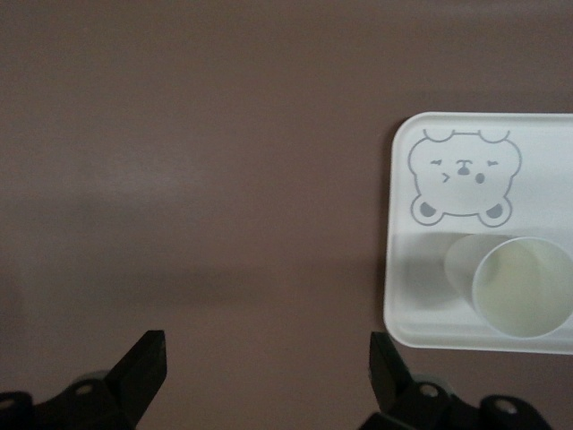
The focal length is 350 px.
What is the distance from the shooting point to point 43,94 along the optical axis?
0.34 metres

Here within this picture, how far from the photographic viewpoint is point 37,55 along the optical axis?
1.120 ft

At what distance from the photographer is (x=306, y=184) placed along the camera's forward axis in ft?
1.10

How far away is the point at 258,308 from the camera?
35.1cm

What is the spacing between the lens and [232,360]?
0.36 meters

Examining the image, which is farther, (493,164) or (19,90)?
(19,90)

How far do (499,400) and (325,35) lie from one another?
318mm

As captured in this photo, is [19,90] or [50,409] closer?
[50,409]

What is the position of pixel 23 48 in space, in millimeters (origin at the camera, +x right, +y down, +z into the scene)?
(-263, -168, 341)

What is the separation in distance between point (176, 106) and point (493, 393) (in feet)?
1.39

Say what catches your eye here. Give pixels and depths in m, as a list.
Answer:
- tray [403, 296]: 0.338 m

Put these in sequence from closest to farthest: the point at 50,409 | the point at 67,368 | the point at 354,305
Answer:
1. the point at 50,409
2. the point at 354,305
3. the point at 67,368

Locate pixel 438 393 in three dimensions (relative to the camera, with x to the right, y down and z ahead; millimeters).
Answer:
(45, 52, 103)

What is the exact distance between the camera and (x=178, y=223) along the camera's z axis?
0.35 metres

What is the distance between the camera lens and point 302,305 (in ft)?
1.14

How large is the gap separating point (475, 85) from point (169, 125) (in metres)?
0.29

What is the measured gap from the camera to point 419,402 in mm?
100

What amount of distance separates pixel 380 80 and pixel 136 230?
0.922 ft
